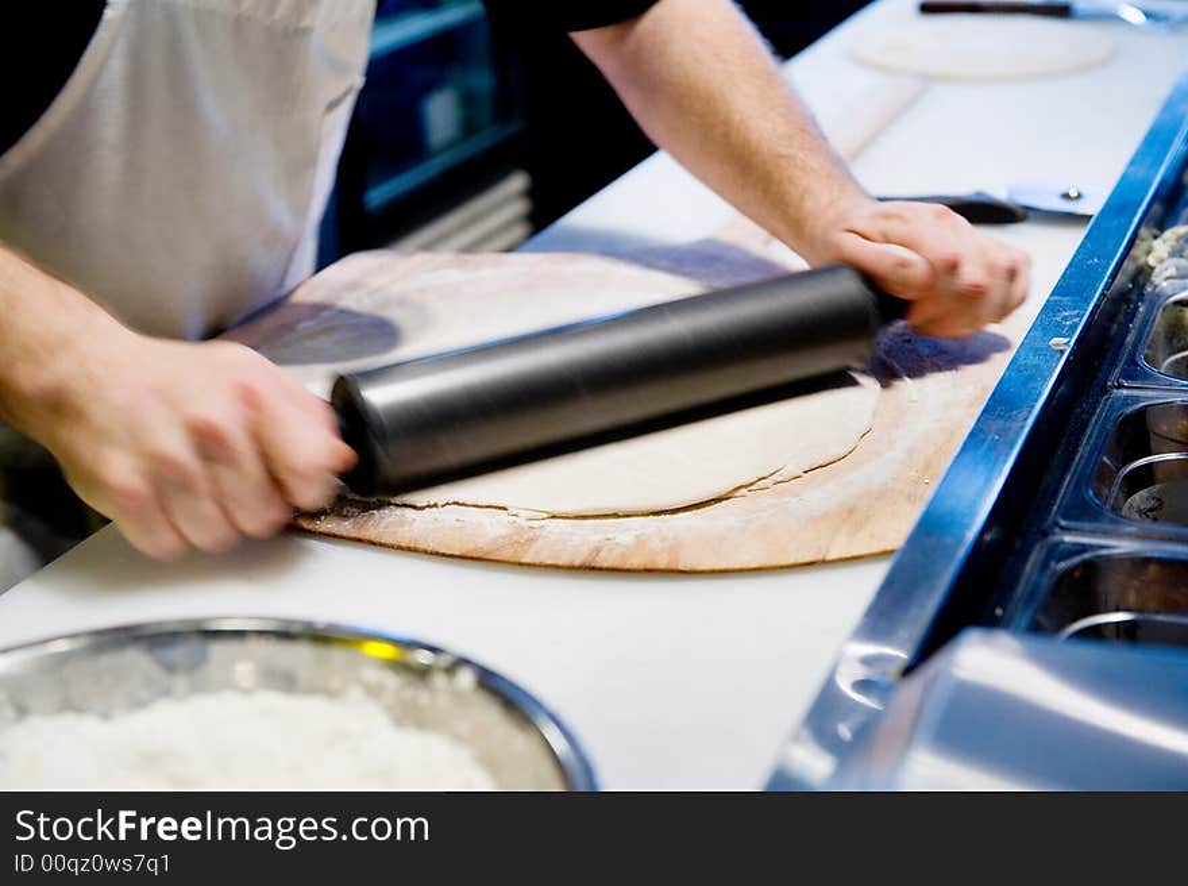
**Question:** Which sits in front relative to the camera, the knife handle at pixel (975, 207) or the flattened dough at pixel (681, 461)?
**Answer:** The flattened dough

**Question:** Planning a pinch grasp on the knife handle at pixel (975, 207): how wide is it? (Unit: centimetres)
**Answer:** Around 2.4 centimetres

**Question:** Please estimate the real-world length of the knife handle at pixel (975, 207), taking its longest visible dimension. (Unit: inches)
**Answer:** Around 4.7 inches

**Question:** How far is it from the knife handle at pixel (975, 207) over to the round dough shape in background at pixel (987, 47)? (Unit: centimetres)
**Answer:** Around 61.0 centimetres

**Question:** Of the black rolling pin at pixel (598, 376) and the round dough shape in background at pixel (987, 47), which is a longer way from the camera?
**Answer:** The round dough shape in background

